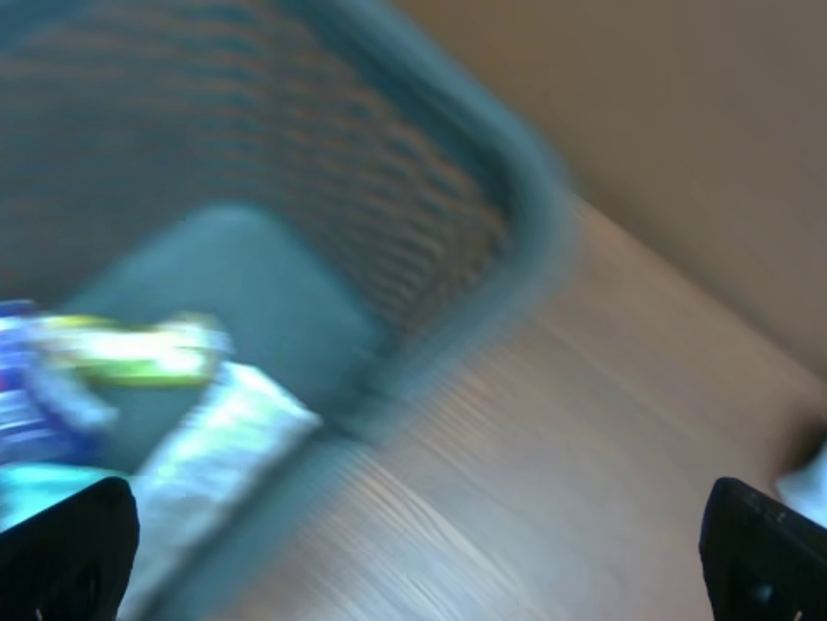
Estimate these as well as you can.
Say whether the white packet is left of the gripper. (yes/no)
yes
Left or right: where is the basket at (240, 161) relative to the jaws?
For the basket, it's left.
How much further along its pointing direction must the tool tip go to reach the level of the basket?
I'd say 40.8 centimeters.
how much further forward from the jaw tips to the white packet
I'd say 26.8 centimeters.
